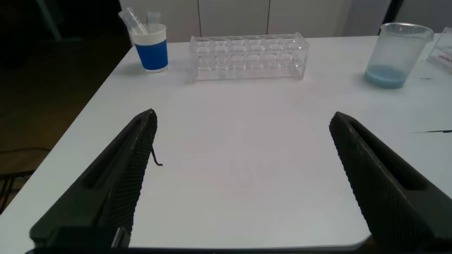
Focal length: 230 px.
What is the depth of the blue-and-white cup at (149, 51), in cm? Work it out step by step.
Physical span ~ 10.4 cm
Opposite edges: (147, 25), (151, 72)
Span in pixels = sqrt((151 - 147)**2 + (72 - 25)**2) = 47 px
Depth = focal length * physical span / span in pixels = 230 * 10.4 / 47 = 50.9 cm
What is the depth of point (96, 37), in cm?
298.9
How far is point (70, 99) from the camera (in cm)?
190.5
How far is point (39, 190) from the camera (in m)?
0.292
